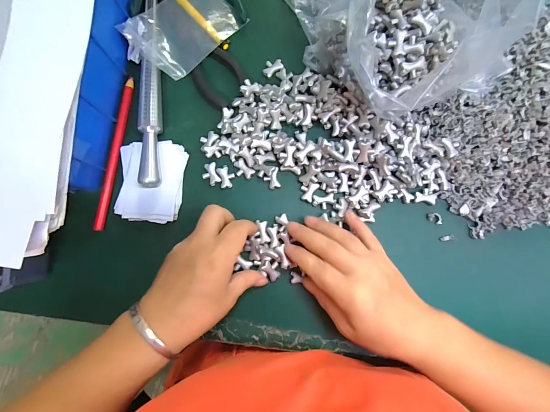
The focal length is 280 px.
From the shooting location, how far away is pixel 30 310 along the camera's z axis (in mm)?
271

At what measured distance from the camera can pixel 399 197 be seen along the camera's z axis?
30.5 cm

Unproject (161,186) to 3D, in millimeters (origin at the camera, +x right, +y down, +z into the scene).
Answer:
(-120, -20, 292)

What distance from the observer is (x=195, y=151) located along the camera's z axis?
303mm

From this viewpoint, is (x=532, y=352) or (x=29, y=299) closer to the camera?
(x=29, y=299)

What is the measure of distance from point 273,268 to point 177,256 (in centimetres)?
9.9

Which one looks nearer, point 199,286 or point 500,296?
point 199,286

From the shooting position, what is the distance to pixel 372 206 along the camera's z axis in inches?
11.79

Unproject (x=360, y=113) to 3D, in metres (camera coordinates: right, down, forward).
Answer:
(0.094, -0.101, 0.302)

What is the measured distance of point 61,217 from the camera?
0.210 metres

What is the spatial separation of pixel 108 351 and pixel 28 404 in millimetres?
63

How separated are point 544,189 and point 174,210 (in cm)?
38.9

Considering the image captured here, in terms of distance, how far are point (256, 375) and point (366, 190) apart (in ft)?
0.668

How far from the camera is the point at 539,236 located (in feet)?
1.012

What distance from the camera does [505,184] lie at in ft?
0.989

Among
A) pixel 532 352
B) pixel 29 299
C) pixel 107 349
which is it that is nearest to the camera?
pixel 107 349

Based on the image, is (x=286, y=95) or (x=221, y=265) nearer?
(x=221, y=265)

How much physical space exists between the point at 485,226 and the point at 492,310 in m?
0.095

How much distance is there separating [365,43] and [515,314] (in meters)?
0.337

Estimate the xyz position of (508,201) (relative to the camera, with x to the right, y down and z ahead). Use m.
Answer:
(0.255, -0.005, 0.301)

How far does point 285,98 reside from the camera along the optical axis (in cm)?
31.0

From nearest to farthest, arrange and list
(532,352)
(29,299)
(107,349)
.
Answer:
(107,349), (29,299), (532,352)

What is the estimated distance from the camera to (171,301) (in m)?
0.215
